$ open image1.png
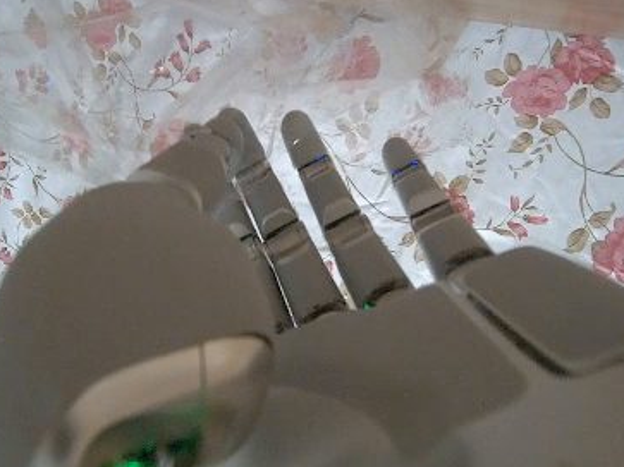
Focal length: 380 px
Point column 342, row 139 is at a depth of 510 millimeters.
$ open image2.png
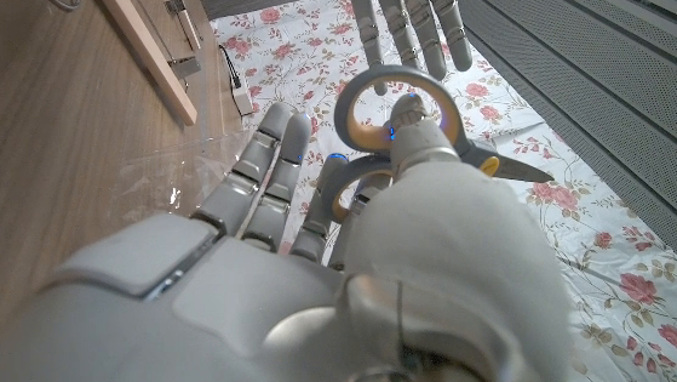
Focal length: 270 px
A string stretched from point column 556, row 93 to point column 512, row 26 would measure 469 millimeters.
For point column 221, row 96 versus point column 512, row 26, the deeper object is point column 512, row 26.
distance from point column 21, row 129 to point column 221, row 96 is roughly 584 millimeters
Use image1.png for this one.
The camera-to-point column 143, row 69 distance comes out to 533 millimeters.
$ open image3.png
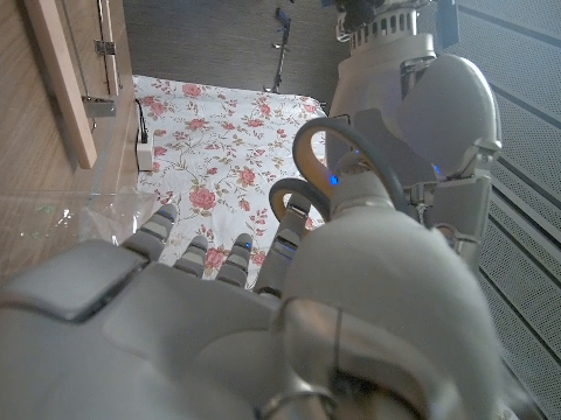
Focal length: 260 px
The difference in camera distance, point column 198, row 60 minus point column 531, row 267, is 658 millimeters.
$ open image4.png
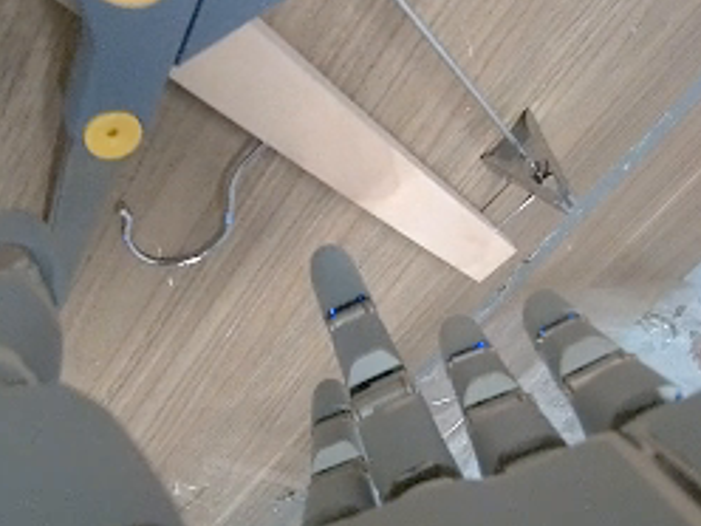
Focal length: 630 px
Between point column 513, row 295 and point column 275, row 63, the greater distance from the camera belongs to point column 513, row 295.
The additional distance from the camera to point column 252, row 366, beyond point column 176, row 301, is 63 millimeters.
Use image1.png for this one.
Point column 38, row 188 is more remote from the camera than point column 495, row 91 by 171 millimeters.
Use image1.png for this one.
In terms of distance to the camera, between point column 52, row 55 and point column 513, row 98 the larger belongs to point column 52, row 55.
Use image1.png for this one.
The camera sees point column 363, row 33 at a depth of 463 millimeters.
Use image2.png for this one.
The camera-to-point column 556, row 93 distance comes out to 1492 millimeters.
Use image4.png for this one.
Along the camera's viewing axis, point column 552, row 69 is 311 millimeters out.
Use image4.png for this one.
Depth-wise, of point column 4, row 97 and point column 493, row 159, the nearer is point column 4, row 97.
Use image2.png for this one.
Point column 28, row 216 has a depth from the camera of 137 millimeters.
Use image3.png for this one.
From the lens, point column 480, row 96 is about 139 millimeters away.
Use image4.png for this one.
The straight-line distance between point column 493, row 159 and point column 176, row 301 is 168 millimeters.
